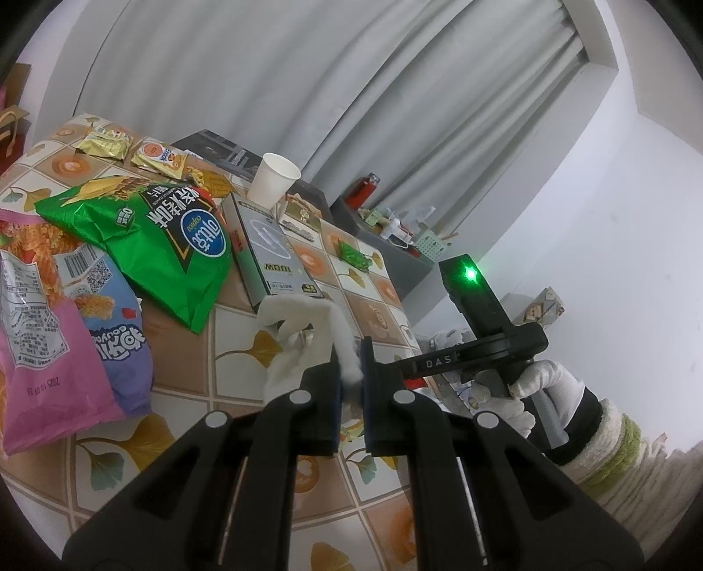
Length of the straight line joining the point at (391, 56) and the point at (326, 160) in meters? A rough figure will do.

0.53 m

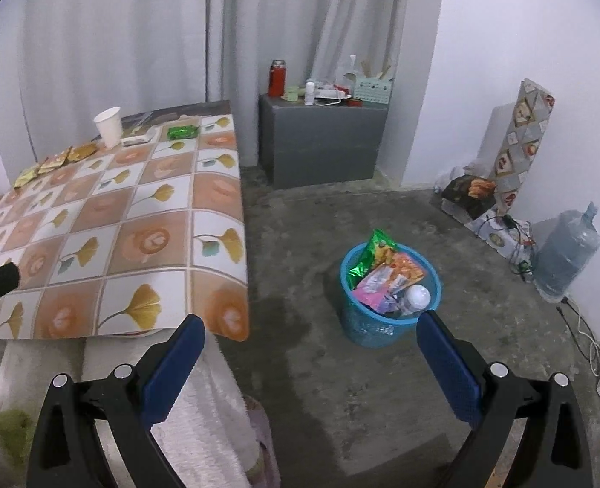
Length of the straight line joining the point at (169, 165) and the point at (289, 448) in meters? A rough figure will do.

0.65 m

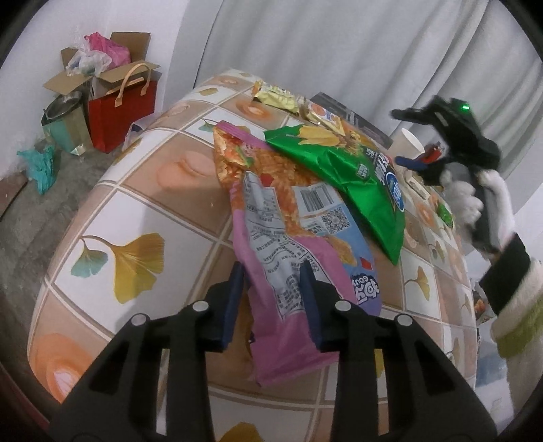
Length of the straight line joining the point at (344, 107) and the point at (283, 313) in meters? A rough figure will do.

0.96 m

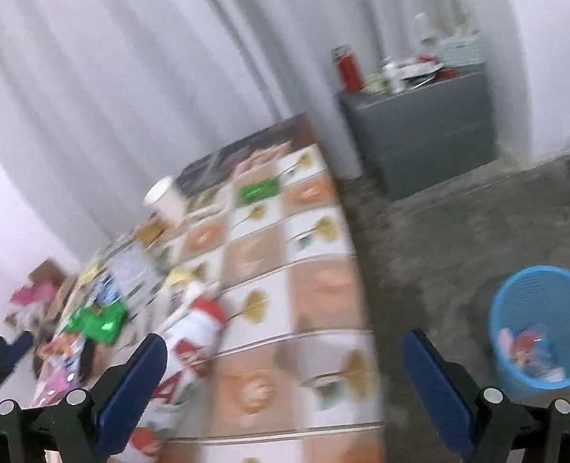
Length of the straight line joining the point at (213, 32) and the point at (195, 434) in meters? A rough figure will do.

1.15 m

